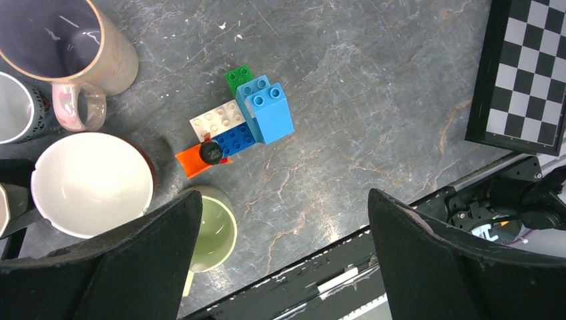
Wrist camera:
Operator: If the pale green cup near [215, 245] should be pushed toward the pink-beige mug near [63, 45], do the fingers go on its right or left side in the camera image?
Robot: Right
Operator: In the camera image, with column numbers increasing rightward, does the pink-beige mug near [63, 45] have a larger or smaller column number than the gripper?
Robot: Smaller
